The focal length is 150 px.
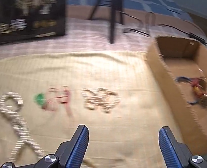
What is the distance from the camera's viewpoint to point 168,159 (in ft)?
0.27

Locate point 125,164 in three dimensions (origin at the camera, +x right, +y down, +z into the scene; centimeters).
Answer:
(3.1, 12.3, 21.0)

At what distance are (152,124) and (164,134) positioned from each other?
0.550 ft

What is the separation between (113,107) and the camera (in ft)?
0.89

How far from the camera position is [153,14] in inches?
21.62

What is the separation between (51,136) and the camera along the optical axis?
0.736 ft

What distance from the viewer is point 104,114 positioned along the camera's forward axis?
0.26 metres

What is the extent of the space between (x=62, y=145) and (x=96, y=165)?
14.0 centimetres

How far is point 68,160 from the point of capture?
0.08 meters

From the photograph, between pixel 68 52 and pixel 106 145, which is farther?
pixel 68 52

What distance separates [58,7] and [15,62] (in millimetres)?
157

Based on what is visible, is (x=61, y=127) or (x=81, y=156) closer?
(x=81, y=156)

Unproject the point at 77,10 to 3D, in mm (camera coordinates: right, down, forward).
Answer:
(-94, -253, 482)

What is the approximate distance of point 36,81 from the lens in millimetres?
283

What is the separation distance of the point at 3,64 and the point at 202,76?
490mm

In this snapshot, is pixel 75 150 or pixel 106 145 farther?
pixel 106 145

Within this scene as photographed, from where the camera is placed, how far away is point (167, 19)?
1.798ft
